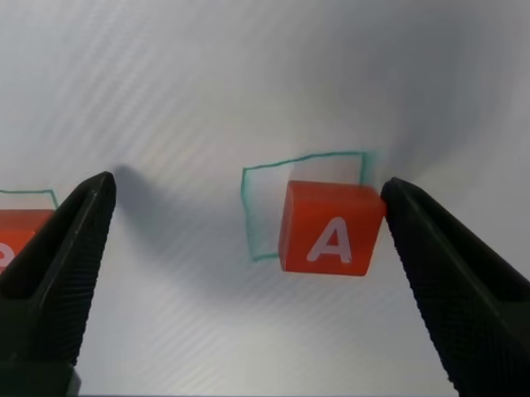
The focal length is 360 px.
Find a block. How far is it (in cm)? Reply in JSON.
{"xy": [334, 211], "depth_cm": 11.7}
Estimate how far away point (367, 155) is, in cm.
12.4
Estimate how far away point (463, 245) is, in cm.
9.0
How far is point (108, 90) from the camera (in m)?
0.117
